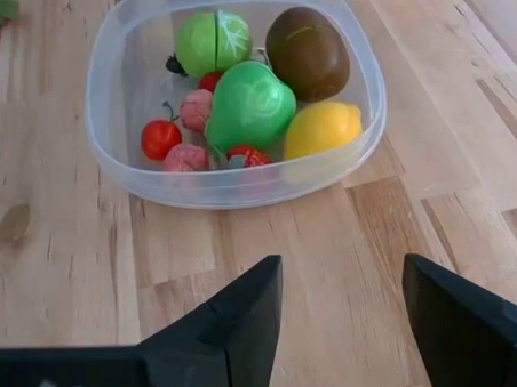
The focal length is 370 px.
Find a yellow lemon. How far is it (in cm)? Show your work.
Pixel: (324, 127)
Endpoints: (286, 135), (360, 117)
Span in the image = sqrt((360 - 286)^2 + (135 - 117)^2) = 76 px
Real span ≈ 4.3 cm
Depth = focal length * real span / span in the image = 370 * 4.3 / 76 = 20.9 cm
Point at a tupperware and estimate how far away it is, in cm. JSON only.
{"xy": [130, 85], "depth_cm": 27.3}
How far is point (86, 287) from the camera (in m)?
0.201
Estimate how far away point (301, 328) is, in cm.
19.5
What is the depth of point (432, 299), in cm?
8.4
